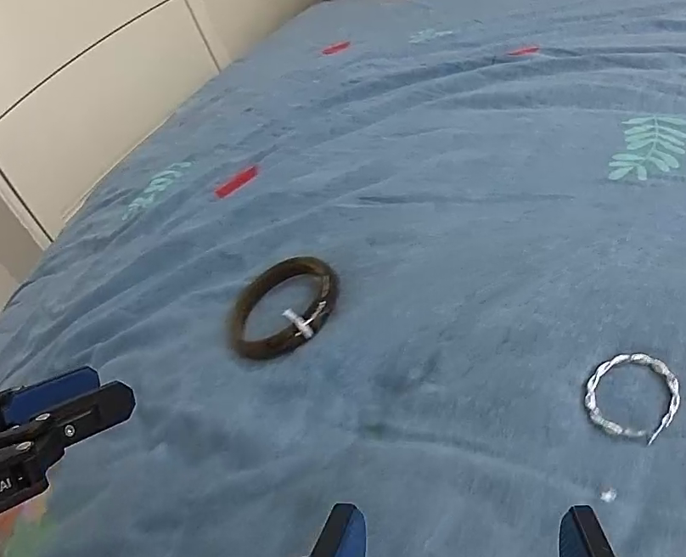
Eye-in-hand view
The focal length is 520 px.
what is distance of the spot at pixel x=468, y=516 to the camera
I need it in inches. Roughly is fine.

About 7 in.

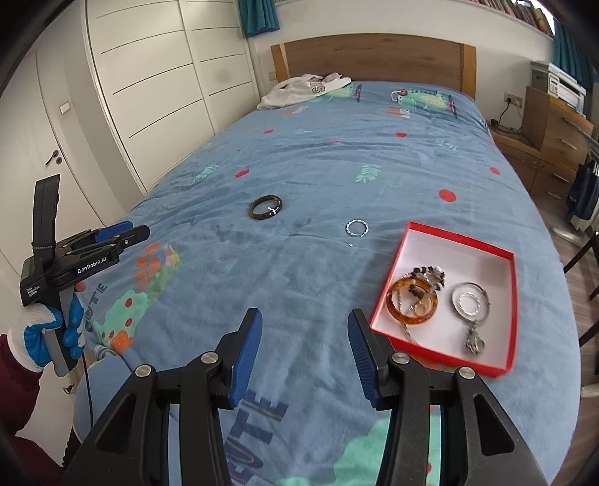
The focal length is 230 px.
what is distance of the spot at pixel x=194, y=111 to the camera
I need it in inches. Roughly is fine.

About 47 in.

